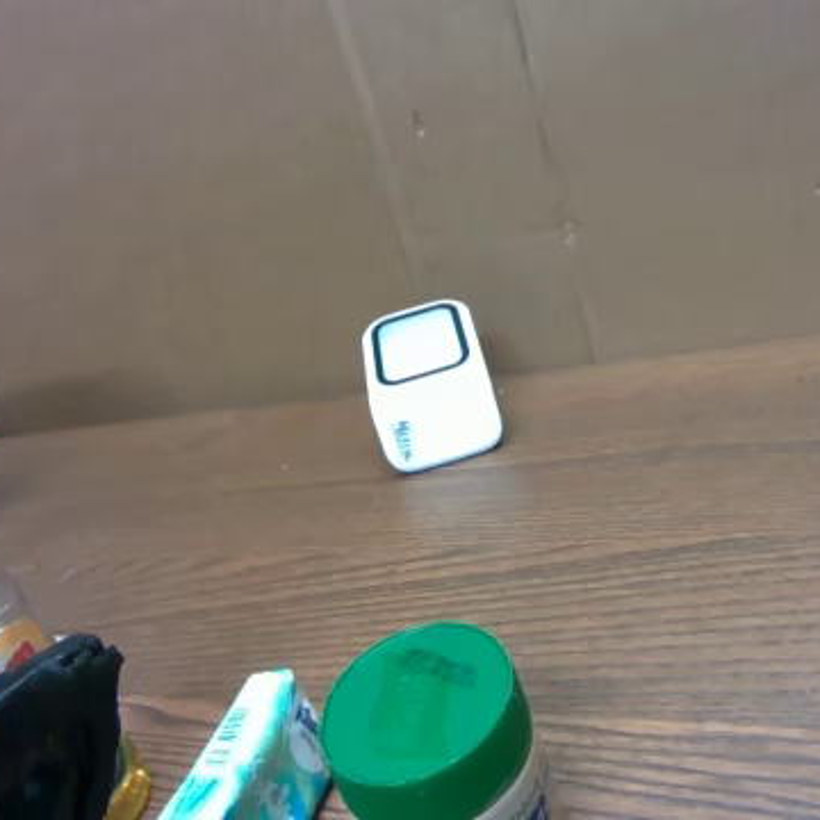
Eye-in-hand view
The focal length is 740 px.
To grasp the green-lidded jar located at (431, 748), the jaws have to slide left.
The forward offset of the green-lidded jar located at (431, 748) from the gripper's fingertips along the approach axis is 0.085 meters.
